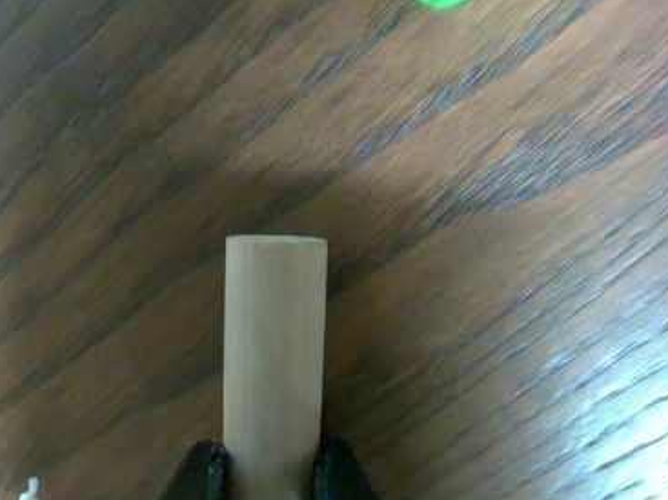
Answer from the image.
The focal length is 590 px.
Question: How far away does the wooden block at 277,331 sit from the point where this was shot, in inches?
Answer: 3.2

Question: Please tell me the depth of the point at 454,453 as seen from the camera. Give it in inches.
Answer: 3.7

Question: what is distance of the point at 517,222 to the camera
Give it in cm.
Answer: 9.0

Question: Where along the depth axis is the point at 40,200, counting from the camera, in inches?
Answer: 4.1

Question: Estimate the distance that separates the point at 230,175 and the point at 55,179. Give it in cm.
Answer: 3.4

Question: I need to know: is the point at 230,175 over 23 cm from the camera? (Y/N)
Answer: N

